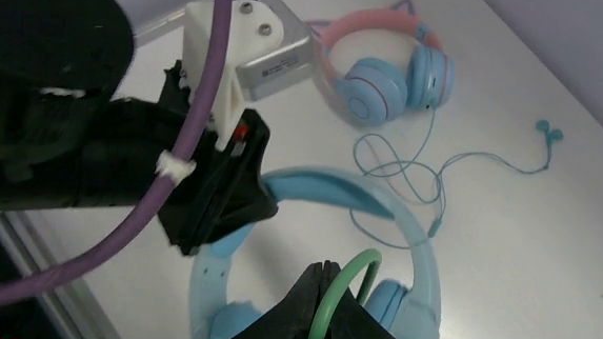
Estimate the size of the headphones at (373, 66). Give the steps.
Actual size ≈ 16.9 cm
Endpoints: (327, 81), (441, 45)
Size in pixels = √((441 - 327)² + (81 - 45)²) = 120 px
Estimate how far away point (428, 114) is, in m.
0.585
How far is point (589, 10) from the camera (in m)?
0.541
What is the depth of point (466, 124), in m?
0.588
